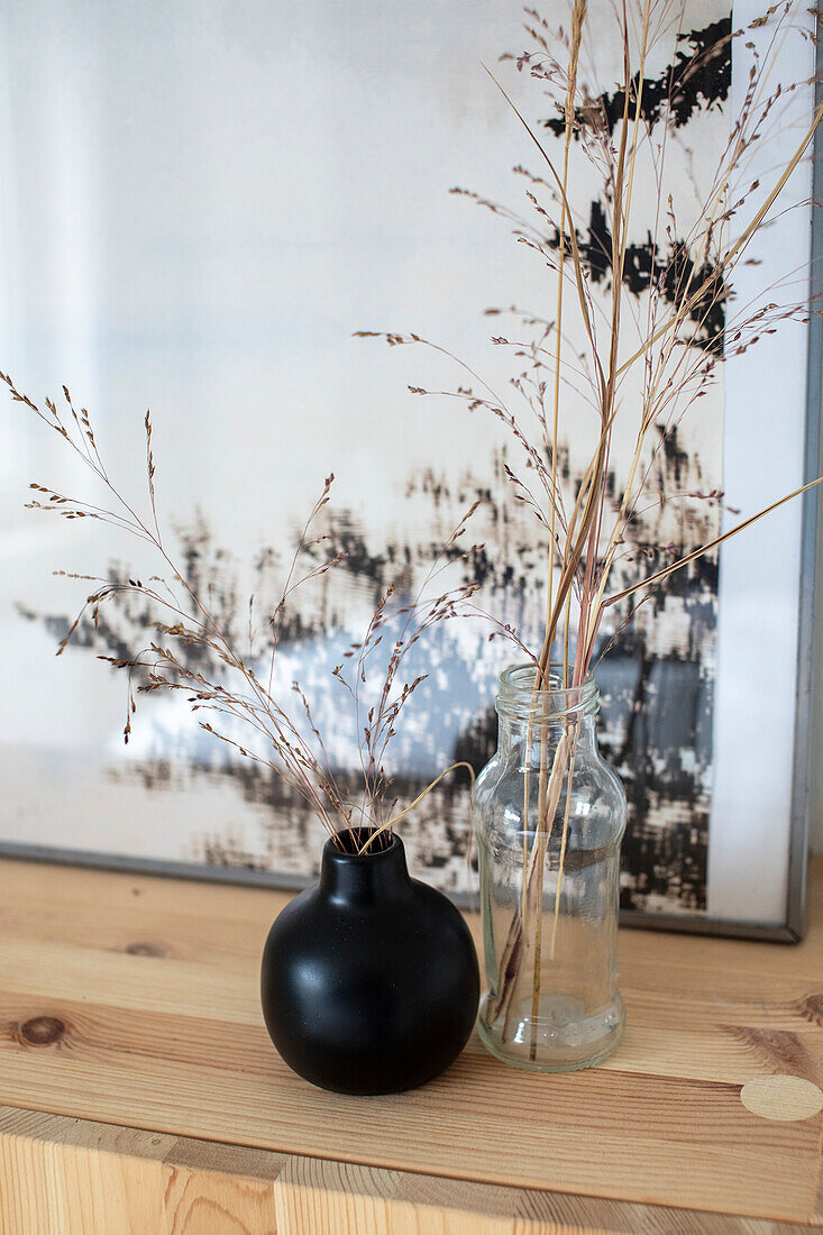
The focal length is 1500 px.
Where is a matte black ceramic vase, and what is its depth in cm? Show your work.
Pixel: (369, 975)
Endpoints: (365, 834), (372, 1094)
Span in pixels = √((372 − 365)² + (1094 − 834)²) = 260 px
Physical span ≈ 10.9 cm
Depth = focal length × physical span ÷ span in pixels = 1500 × 10.9 ÷ 260 = 62.9 cm
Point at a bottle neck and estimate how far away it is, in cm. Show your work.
Pixel: (545, 714)
Endpoints: (496, 707), (594, 721)
Span in pixels = √((594 − 496)² + (721 − 707)²) = 99 px
Physical span ≈ 4.2 cm
Depth = focal length × physical span ÷ span in pixels = 1500 × 4.2 ÷ 99 = 63.6 cm
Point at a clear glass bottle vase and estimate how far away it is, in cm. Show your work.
Pixel: (550, 879)
Endpoints: (550, 676), (554, 1069)
Span in pixels = √((554 − 550)² + (1069 − 676)²) = 393 px
Physical span ≈ 17.3 cm
Depth = focal length × physical span ÷ span in pixels = 1500 × 17.3 ÷ 393 = 66.0 cm
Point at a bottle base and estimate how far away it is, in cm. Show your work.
Pixel: (554, 1034)
Endpoints: (479, 1037), (624, 1030)
Span in pixels = √((624 − 479)² + (1037 − 1030)²) = 145 px
Physical span ≈ 6.4 cm
Depth = focal length × physical span ÷ span in pixels = 1500 × 6.4 ÷ 145 = 66.2 cm
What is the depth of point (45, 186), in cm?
78.0
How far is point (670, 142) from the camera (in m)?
0.699
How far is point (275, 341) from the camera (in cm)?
76.5
